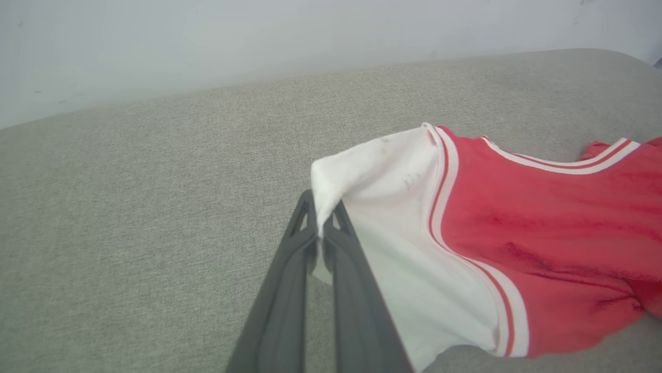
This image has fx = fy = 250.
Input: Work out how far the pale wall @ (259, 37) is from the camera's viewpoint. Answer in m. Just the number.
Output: 0.441
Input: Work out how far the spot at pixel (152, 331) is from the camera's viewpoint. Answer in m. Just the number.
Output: 0.150
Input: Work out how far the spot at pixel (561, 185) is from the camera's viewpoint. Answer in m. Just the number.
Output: 0.207
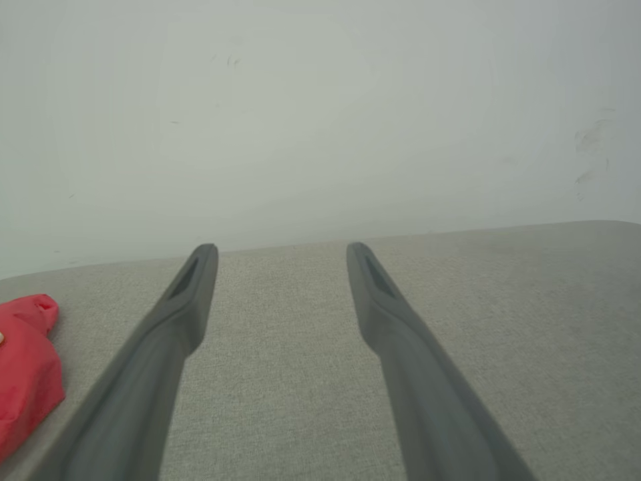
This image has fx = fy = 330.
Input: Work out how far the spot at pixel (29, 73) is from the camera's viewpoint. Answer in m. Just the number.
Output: 0.460
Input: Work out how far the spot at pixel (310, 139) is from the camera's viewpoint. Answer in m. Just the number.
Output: 0.598
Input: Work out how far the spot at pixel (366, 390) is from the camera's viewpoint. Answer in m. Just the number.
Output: 0.253
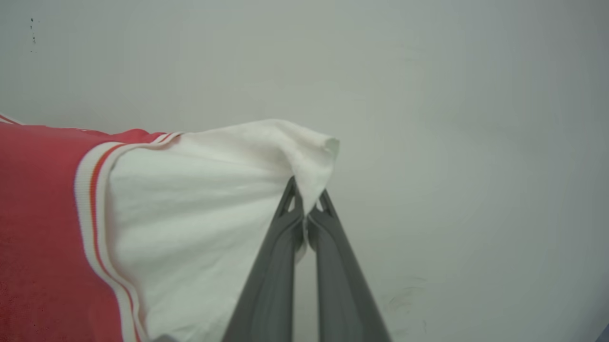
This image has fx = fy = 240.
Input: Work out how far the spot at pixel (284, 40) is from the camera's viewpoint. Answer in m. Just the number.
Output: 0.332
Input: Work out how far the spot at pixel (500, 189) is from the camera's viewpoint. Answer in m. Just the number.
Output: 0.420
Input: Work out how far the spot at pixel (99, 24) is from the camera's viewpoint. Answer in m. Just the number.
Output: 0.306
